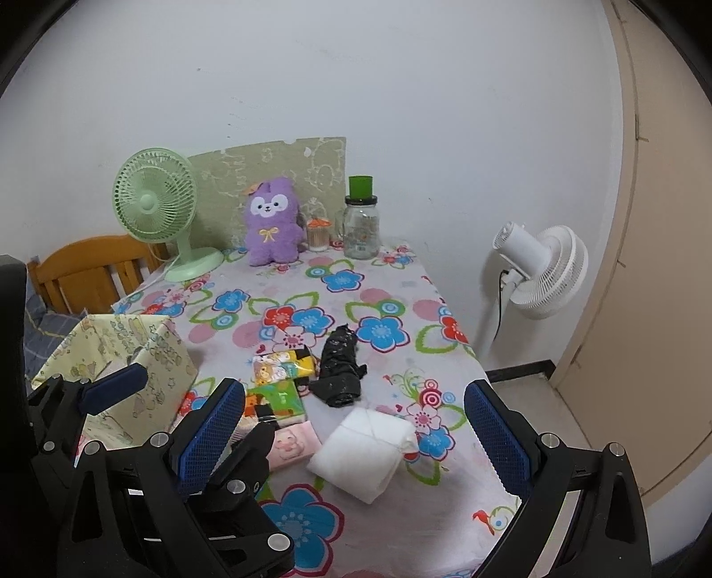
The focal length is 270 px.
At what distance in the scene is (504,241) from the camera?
1.987 feet

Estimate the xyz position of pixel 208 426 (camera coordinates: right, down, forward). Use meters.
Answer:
(-0.048, 0.040, 0.076)

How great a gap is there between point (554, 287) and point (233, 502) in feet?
2.321

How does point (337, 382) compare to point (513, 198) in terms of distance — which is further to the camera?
point (513, 198)

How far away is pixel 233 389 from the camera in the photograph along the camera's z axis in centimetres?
9.9

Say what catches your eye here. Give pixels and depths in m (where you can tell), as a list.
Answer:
- counter [378, 511]: 0.187 m
- wooden chair [89, 271]
- purple plush toy [272, 222]: 0.577 m
- green desk fan [157, 209]: 0.426 m
- glass mug jar [362, 229]
- white pedestal fan [545, 271]: 0.581 m

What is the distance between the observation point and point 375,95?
1.736ft

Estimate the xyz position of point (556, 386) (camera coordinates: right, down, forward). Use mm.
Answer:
(1030, 414, 1065)

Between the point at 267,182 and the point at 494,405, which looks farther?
the point at 267,182

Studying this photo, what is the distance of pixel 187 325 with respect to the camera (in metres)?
0.413

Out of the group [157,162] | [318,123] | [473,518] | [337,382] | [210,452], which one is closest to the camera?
[210,452]

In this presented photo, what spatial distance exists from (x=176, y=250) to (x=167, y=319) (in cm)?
57.0

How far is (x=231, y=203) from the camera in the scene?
25.64 inches

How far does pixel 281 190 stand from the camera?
60.4 centimetres

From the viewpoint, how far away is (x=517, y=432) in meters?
0.069

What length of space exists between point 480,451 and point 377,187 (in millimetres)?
634

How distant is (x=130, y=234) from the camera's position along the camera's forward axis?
17.77 inches

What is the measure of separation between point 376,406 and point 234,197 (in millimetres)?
635
